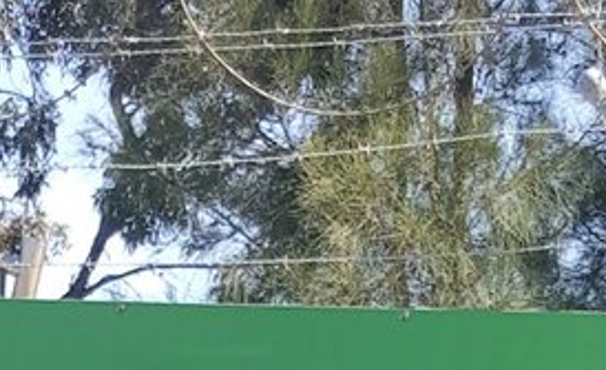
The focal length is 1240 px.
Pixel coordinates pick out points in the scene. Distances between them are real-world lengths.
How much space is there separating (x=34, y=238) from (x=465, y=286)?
12.9 feet

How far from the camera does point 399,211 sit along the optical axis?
6.58 meters

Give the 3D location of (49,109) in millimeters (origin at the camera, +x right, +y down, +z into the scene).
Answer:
(-2452, -734, 11903)

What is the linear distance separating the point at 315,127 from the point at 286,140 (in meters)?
0.27

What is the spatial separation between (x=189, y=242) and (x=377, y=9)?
2205mm

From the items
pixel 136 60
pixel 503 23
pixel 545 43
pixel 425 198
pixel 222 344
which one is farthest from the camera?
pixel 136 60

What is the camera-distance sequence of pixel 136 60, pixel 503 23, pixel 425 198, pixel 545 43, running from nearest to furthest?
pixel 503 23 < pixel 425 198 < pixel 545 43 < pixel 136 60

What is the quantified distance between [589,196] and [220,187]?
2.47m

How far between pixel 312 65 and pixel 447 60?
2.59ft

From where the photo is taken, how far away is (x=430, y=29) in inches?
283

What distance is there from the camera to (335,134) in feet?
24.2

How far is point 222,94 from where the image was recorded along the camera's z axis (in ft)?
27.1

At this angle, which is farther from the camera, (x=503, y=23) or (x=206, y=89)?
(x=206, y=89)

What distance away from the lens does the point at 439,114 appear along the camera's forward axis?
7.32 m

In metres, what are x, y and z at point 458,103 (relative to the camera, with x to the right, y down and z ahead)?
(0.90, -0.47, 7.39)

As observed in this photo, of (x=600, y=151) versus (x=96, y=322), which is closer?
(x=96, y=322)

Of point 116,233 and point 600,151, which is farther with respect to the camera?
point 116,233

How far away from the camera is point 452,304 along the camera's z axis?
6.57 m

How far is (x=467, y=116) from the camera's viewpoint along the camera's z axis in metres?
7.27

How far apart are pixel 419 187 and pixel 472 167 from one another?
0.35 metres

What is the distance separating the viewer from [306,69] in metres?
7.46

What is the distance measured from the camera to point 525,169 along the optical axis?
6.88 metres

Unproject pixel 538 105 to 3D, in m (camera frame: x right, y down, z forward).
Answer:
(1.42, -0.48, 7.81)
